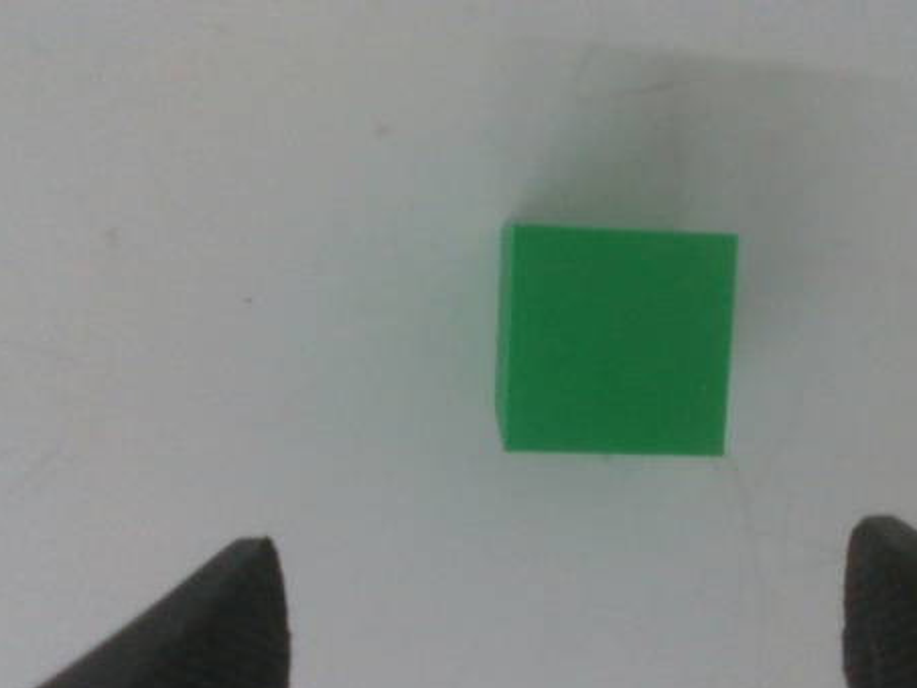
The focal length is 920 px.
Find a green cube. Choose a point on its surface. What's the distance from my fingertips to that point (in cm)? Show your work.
Where the fingertips would meet: pixel (582, 590), depth: about 11.9 cm
Green cube: pixel (617, 339), depth: about 20.1 cm
Ahead = object depth - fingertip depth = 20.1 - 11.9 = 8.2 cm
Right of the fingertips: about 1.0 cm
Down from the fingertips: about -3.5 cm
Total distance = sqrt(ahead^2 + right^2 + down^2) = sqrt(8.2^2 + 1.0^2 + (-3.5)^2) = 9.0 cm
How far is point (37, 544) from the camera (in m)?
0.25
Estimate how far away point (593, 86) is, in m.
0.25
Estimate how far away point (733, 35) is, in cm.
24.9
